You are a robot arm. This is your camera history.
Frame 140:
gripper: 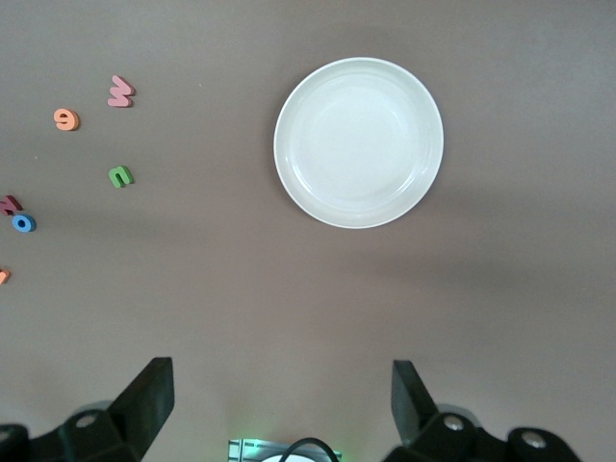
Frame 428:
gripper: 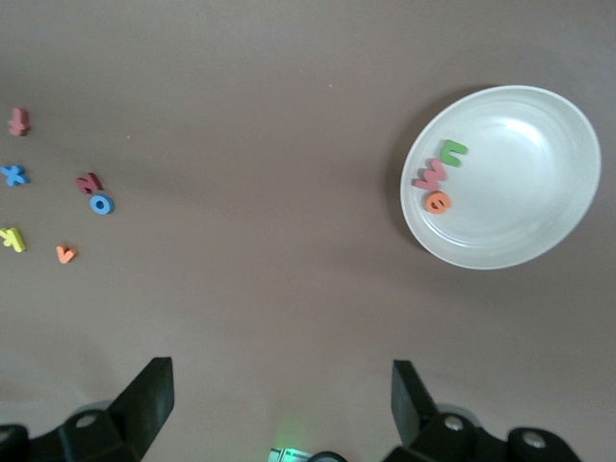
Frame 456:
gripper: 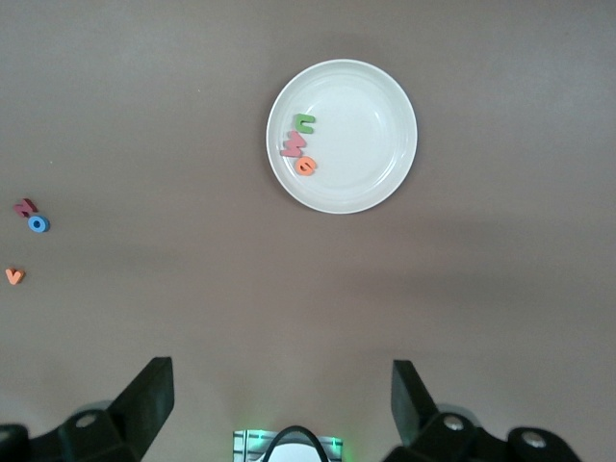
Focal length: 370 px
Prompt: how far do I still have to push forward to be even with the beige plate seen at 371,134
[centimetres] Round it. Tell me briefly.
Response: About 36 cm.

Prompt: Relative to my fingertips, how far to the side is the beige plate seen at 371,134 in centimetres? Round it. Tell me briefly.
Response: Estimate: 10 cm to the right.

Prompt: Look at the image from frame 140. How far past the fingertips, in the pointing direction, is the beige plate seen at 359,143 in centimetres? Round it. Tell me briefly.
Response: 31 cm or so.

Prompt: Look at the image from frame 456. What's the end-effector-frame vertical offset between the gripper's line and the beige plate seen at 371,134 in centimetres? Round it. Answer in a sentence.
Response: Move 15 cm up.

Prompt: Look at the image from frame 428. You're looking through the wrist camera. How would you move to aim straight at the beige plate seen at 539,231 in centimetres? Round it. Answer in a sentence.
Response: Move the gripper 27 cm to the right and 3 cm up.

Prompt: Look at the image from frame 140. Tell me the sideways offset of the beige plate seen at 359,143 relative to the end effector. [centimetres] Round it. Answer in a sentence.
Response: My estimate is 7 cm to the right.

